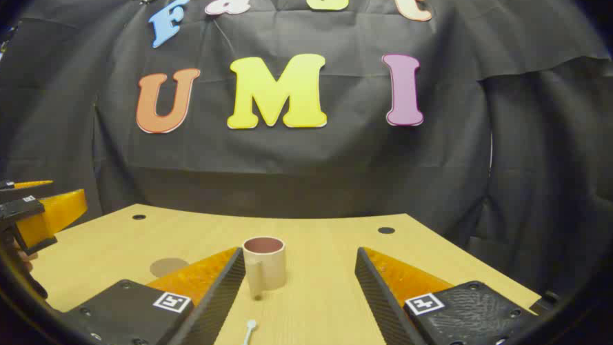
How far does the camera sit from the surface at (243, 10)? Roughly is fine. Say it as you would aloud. seven hundred twenty-three millimetres
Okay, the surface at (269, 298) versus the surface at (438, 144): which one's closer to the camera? the surface at (269, 298)
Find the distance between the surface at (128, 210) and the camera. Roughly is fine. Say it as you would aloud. seven hundred millimetres
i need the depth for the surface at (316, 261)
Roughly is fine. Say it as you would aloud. four hundred eighty-four millimetres
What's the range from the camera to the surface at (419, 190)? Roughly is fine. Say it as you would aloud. seven hundred ninety millimetres
